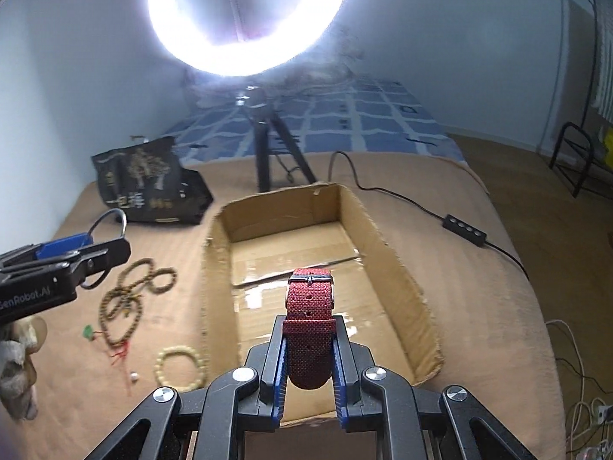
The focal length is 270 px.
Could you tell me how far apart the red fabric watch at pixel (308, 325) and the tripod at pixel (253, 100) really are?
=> 305mm.
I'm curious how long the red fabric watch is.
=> 54mm.
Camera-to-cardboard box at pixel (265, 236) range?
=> 356mm.
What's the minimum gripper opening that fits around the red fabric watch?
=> 20mm.
